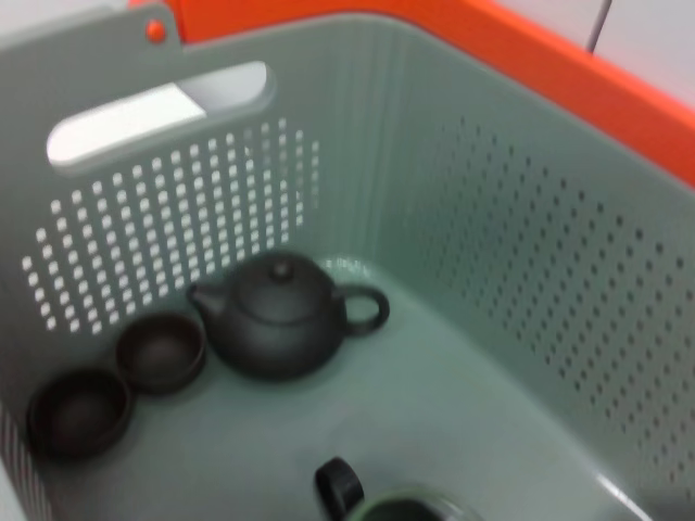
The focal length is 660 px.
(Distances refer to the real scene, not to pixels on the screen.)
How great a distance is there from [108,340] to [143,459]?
70mm

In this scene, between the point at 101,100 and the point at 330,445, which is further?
the point at 330,445

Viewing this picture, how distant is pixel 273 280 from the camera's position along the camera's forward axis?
362 millimetres

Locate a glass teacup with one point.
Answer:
[395, 507]

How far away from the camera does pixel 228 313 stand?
36.3 cm

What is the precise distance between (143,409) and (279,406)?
0.075 meters

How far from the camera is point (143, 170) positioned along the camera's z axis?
327mm

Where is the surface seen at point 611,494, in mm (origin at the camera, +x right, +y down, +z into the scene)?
(139, 125, 359)

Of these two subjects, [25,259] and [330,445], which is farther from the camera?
[330,445]

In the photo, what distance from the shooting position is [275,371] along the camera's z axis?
0.365m

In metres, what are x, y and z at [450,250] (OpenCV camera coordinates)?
(0.058, -0.008, 0.394)

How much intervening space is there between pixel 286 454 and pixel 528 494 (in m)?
0.132

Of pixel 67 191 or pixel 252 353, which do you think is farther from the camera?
pixel 252 353

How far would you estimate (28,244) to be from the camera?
0.996 ft

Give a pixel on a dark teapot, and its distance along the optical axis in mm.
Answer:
(282, 315), 356 mm

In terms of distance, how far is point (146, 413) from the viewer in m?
0.369

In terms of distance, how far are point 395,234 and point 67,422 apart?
220 mm

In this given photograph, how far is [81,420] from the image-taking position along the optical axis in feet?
1.170

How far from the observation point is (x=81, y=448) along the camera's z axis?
33.9cm

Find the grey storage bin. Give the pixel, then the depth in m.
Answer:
[489, 217], 0.358 m
